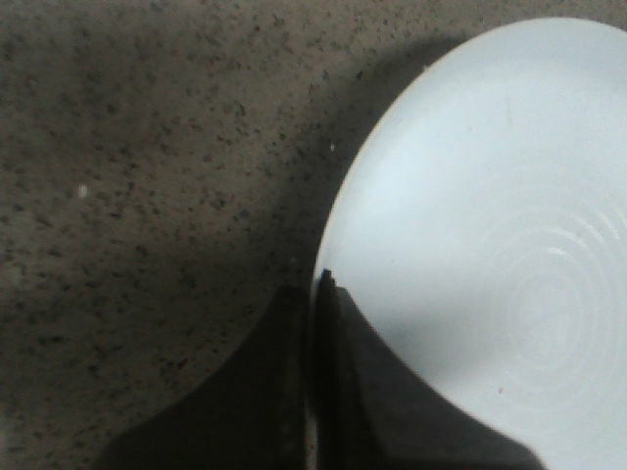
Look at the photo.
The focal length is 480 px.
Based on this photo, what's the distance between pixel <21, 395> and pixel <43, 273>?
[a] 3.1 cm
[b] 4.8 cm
a
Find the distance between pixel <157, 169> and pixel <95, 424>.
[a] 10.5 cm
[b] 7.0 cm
b
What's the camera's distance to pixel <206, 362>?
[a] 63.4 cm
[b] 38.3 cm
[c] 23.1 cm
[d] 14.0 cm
d
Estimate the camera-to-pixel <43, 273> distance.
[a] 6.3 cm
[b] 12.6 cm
b
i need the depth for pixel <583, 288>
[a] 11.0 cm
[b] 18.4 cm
b
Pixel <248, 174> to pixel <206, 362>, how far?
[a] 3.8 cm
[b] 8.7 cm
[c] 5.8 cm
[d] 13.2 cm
c
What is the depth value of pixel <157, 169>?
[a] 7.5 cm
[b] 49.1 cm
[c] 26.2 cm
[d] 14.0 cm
d
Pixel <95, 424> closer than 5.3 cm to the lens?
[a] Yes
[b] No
b
